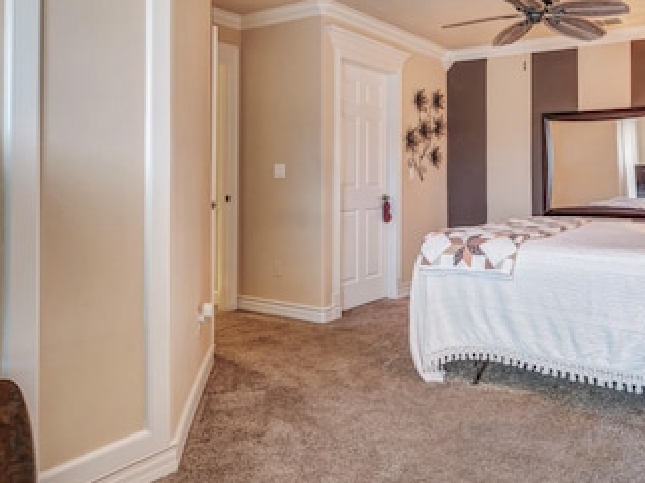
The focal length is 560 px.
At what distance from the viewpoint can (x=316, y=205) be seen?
430 cm

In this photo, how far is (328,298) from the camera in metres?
4.37

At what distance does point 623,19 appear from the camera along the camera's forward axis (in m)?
4.13

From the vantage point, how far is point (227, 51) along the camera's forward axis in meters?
4.60

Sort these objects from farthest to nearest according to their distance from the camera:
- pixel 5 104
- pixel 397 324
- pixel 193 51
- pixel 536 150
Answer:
pixel 536 150 → pixel 397 324 → pixel 193 51 → pixel 5 104

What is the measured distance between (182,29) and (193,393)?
1.62m

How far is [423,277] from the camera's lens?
304 centimetres

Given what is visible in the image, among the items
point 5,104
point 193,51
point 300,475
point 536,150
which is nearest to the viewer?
point 5,104

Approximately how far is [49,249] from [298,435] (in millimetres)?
1246

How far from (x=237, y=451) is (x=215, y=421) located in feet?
1.05

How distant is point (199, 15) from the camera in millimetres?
2750

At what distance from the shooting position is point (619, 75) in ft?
14.8

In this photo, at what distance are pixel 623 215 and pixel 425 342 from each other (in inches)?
106

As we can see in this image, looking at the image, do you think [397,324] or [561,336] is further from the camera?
[397,324]

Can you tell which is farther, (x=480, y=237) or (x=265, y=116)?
(x=265, y=116)

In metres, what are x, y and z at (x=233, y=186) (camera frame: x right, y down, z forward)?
(-0.69, -0.47, 4.75)

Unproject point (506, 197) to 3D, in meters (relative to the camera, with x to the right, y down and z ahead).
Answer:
(1.84, -0.44, 5.35)

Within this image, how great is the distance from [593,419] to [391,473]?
1.00 m

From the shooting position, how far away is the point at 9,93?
176 centimetres

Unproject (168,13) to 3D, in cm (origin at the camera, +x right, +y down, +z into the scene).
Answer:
(-56, -86, 214)

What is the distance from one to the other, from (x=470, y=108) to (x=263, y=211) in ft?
7.86

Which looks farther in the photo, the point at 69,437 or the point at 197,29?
the point at 197,29

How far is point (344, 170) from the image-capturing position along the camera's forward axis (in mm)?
4586
